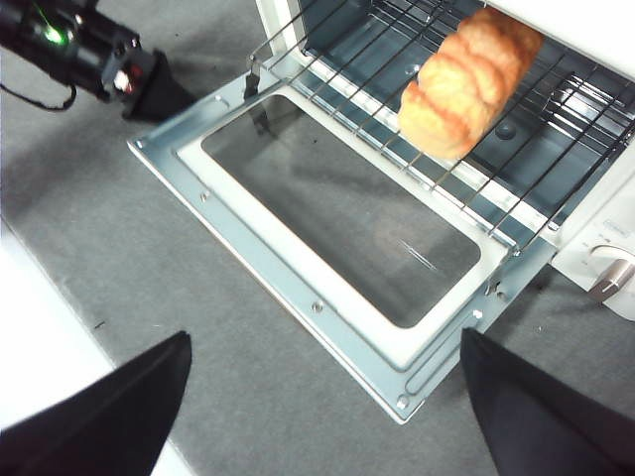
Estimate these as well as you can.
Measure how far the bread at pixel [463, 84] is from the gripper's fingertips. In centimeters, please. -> 20.9cm.
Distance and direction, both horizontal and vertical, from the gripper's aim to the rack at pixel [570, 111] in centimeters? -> 19.9cm right, 3.5cm up.
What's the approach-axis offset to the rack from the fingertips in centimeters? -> 27.5cm.
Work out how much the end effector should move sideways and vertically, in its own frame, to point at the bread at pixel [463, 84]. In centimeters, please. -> 8.3cm right, 6.0cm up.
